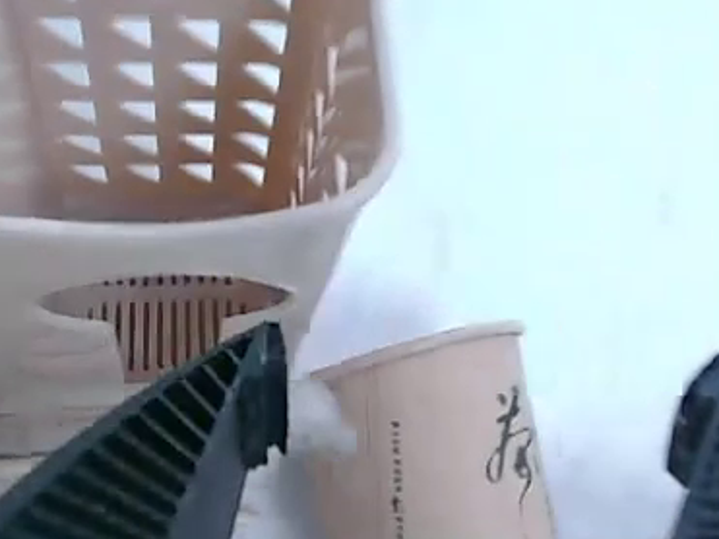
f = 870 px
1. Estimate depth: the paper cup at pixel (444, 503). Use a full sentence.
The paper cup at pixel (444, 503) lies at roughly 21.9 centimetres from the camera.
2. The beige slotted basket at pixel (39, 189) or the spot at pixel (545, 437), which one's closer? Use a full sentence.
Looking at the spot at pixel (545, 437) and the beige slotted basket at pixel (39, 189), what sits nearer the lens is the beige slotted basket at pixel (39, 189).
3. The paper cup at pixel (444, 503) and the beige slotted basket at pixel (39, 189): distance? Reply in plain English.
Straight-line distance, the paper cup at pixel (444, 503) to the beige slotted basket at pixel (39, 189): 14.3 centimetres.
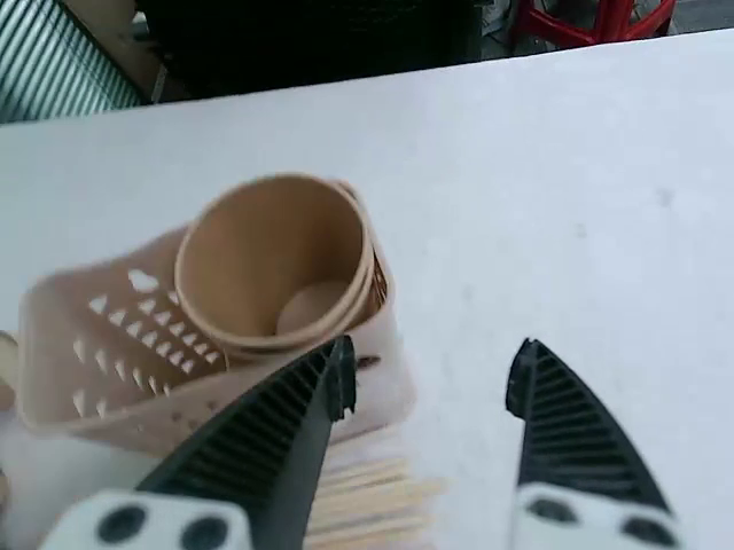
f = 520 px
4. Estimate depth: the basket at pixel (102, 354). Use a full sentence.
The basket at pixel (102, 354) lies at roughly 25.2 centimetres from the camera.
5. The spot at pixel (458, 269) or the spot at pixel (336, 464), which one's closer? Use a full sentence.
Looking at the spot at pixel (336, 464) and the spot at pixel (458, 269), what sits nearer the lens is the spot at pixel (336, 464).
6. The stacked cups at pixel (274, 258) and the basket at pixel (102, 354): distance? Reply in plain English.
Straight-line distance, the stacked cups at pixel (274, 258) to the basket at pixel (102, 354): 9.4 centimetres.
